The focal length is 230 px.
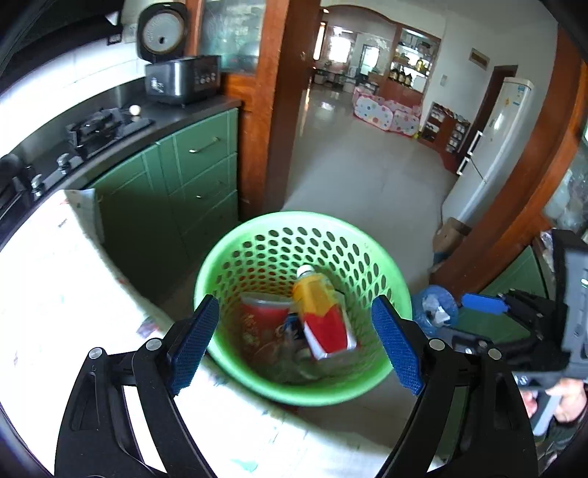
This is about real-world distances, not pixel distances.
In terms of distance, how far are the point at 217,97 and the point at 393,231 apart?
1.397 meters

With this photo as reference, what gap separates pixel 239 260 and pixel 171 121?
1.846ft

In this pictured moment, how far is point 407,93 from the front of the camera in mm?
3329

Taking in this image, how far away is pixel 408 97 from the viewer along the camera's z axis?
3.365 metres

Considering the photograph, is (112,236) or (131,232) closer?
(112,236)

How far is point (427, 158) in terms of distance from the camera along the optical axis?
9.126 ft

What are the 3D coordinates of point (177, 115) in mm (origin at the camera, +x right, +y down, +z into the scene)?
(-399, -410, 606)

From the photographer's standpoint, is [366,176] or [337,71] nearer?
[366,176]

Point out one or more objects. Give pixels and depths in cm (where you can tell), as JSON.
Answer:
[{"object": "stove", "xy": [107, 127]}, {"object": "red can", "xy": [262, 320], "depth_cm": 31.9}, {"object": "green perforated basket", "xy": [235, 257], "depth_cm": 31.3}, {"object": "rice cooker", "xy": [179, 78], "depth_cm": 57.8}, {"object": "white cap", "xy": [305, 270]}, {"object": "white patterned cloth", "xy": [54, 294]}]

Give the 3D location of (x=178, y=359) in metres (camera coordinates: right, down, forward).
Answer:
(-0.042, 0.044, 0.065)

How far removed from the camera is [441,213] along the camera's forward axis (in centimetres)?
183.1

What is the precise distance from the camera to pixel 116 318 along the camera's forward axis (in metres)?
0.178

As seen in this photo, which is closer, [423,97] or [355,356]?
[355,356]

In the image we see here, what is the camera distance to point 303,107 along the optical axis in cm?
324.9

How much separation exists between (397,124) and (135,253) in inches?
149.39

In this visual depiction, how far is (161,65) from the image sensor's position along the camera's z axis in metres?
0.540

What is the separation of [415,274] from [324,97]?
164.32 inches

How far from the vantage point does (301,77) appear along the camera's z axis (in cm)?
85.7
